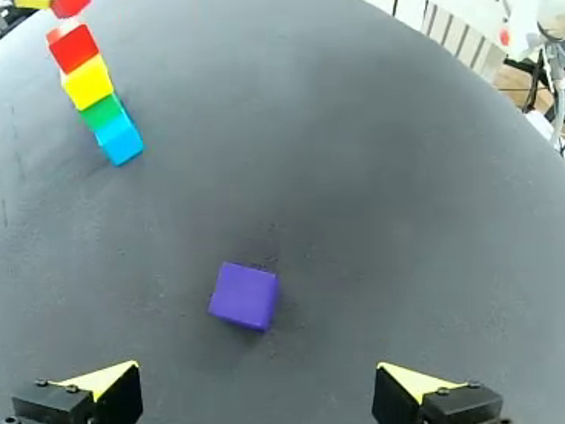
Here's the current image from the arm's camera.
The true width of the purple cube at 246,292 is three centimetres.
